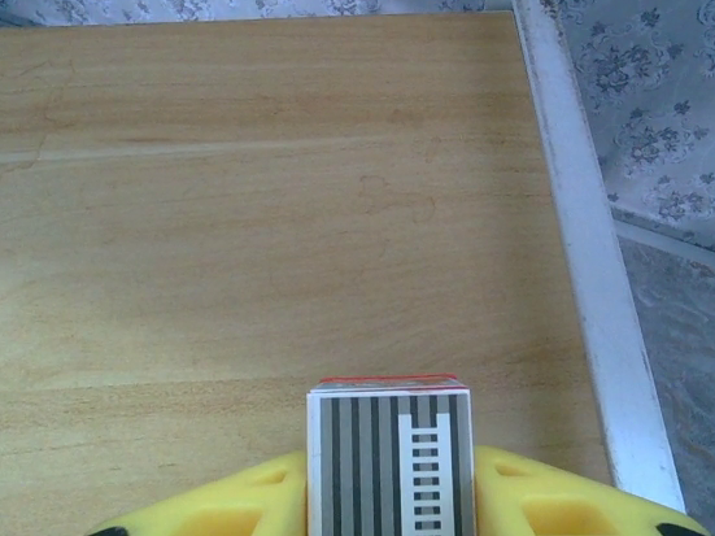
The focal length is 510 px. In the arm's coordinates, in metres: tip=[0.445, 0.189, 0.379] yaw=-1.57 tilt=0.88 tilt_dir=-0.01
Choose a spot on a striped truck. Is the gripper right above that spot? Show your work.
Striped truck: pixel (391, 514)
Where the gripper would land: (391, 471)
Error right in the image ≈ 0.000 m
Error up in the image ≈ -0.007 m
Image right, in the arm's axes = (cos(yaw), sin(yaw)) = (cos(-1.57), sin(-1.57)) = (0.001, -1.000)
Image up, in the arm's axes = (-sin(yaw), cos(yaw)) = (1.000, 0.001)
Move = error right * image right + error up * image up = 0.000 * (0.001, -1.000) + (-0.007) * (1.000, 0.001) = (-0.007, 0.000) m
Goal = tip + move = (0.445, 0.189) + (-0.007, 0.000) = (0.438, 0.189) m
Distance to move = sqrt((-0.007)^2 + 0.000^2) = 0.007 m
Lined up (within 0.02 m)? 0.007 < 0.02, so yes
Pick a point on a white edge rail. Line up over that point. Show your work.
White edge rail: pixel (592, 266)
Where the gripper would land: (391, 471)
Error right in the image ≈ 0.044 m
Error up in the image ≈ 0.041 m
Image right, in the arm's axes = (cos(yaw), sin(yaw)) = (cos(-1.57), sin(-1.57)) = (0.001, -1.000)
Image up, in the arm's axes = (-sin(yaw), cos(yaw)) = (1.000, 0.001)
Move = error right * image right + error up * image up = 0.044 * (0.001, -1.000) + 0.041 * (1.000, 0.001) = (0.041, -0.044) m
Goal = tip + move = (0.445, 0.189) + (0.041, -0.044) = (0.486, 0.145) m
Distance to move = sqrt(0.041^2 + (-0.044)^2) = 0.060 m
Lined up already (within 0.02 m)? 0.060 >= 0.02, so no
